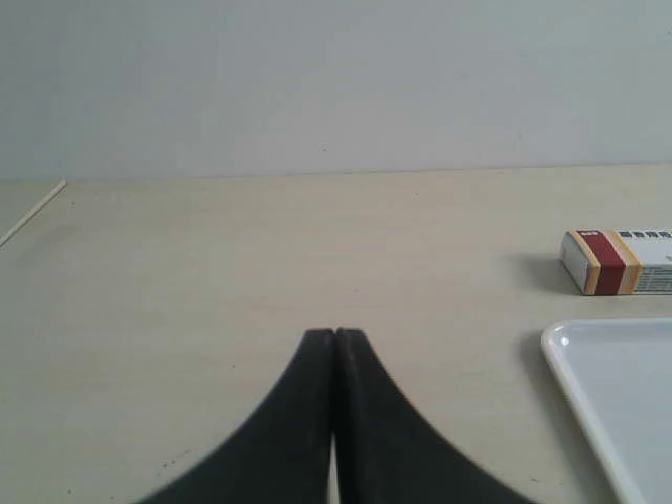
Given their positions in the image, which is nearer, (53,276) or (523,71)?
(53,276)

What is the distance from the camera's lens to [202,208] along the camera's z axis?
2.017ft

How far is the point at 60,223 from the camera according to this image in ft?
1.97

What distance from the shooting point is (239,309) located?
1.460 feet

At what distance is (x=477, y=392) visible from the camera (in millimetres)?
354

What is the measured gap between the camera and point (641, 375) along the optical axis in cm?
35.9

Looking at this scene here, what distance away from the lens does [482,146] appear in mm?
659

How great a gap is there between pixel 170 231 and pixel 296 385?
511 millimetres

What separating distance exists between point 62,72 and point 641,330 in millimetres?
643

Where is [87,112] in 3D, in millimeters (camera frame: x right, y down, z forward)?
(-301, -142, 637)

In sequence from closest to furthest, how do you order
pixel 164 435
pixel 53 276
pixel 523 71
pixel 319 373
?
pixel 319 373 → pixel 164 435 → pixel 53 276 → pixel 523 71

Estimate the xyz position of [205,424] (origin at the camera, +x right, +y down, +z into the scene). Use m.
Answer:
(-0.085, 0.129, 0.342)

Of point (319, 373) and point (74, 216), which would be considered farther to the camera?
point (74, 216)

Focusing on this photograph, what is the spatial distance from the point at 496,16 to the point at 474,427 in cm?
44.0

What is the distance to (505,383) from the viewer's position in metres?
0.36

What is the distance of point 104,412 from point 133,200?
1.117ft

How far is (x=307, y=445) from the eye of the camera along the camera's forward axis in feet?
0.23

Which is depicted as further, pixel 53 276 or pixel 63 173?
pixel 63 173

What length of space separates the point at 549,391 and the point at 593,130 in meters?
0.41

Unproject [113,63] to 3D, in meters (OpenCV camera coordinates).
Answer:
(-0.254, -0.191, 0.602)

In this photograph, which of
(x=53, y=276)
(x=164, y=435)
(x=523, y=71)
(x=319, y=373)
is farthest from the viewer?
(x=523, y=71)

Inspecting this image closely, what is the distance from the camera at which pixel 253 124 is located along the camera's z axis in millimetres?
643

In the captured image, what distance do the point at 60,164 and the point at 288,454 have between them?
71.2 cm
